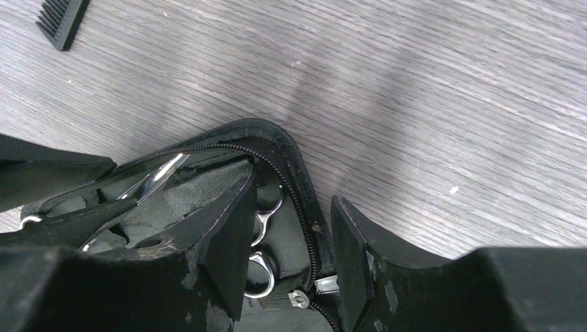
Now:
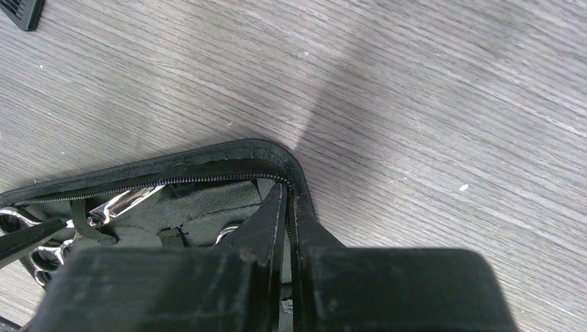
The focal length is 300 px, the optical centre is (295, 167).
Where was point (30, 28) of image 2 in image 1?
[65, 48]
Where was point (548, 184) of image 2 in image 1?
[539, 185]
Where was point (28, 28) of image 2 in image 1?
[62, 48]
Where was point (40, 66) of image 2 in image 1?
[68, 81]
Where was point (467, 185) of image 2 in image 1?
[457, 187]
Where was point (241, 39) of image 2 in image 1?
[241, 51]
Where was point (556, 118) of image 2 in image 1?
[537, 117]
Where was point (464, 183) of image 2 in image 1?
[454, 185]
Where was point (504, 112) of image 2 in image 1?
[487, 112]
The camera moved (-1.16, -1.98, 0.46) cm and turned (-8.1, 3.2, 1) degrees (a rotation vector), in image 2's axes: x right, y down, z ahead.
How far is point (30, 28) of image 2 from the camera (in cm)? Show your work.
In image 1: (65, 48)
Lens distortion: small
With the camera's turn undone = (65, 48) rotated by (8.1, -3.2, -1) degrees = (16, -7)
Shift in y = -7 - 28 = -35 px
Pixels from centre = -7 - 167 = -174 px
Depth = (focal length * move down - pixels from centre * move ahead) / shift = (300 * (-1.98) - (-174) * 0.46) / (-35) = (-594 - (-80.04)) / (-35) = -513.96 / (-35) = 14.7 cm
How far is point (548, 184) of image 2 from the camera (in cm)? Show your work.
In image 1: (539, 185)
Lens distortion: small
With the camera's turn undone = (539, 185) rotated by (8.1, -3.2, -1) degrees = (513, 139)
Shift in y = 139 - 184 = -45 px
Pixels from centre = 139 - 167 = -28 px
Depth = (focal length * move down - pixels from centre * move ahead) / shift = (300 * (-1.98) - (-28) * 0.46) / (-45) = (-594 - (-12.88)) / (-45) = -581.12 / (-45) = 12.9 cm
